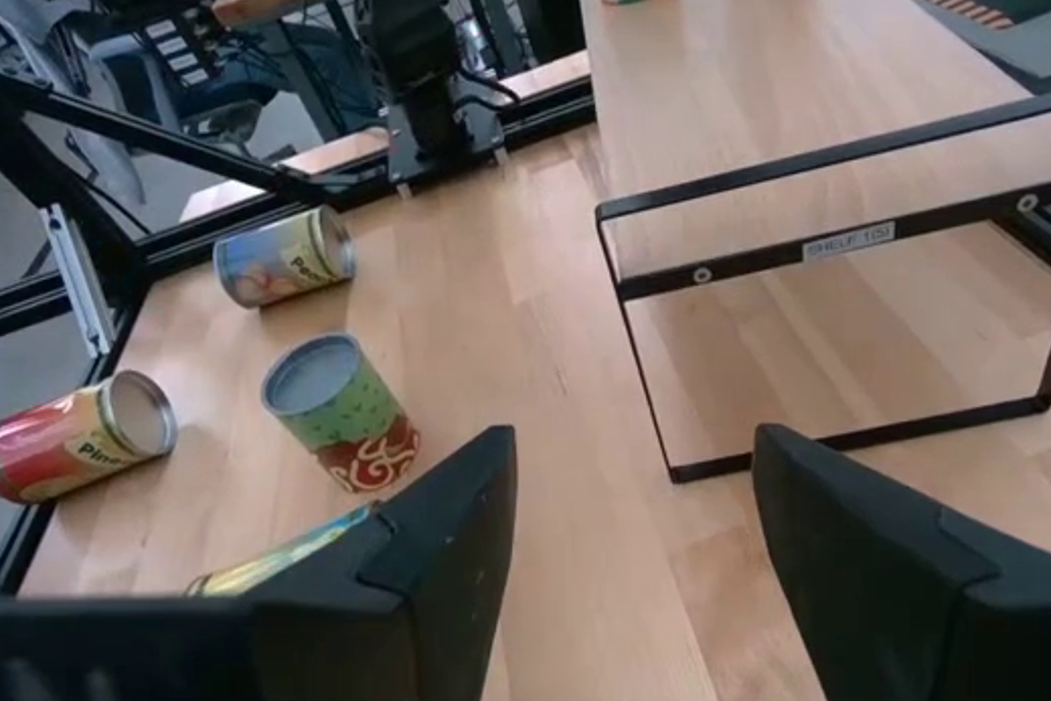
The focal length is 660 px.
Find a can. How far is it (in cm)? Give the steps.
Position in the image: (79, 438)
Opposite edges: (59, 400), (91, 481)
Apparent size = √((91 - 59)² + (481 - 400)²) = 87 px
True size ≈ 6.2 cm
Distance from the camera = focal length × true size / apparent size = 660 × 6.2 / 87 = 47.0 cm
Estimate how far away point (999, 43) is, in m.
2.19
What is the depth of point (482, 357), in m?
0.48
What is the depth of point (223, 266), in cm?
56.1
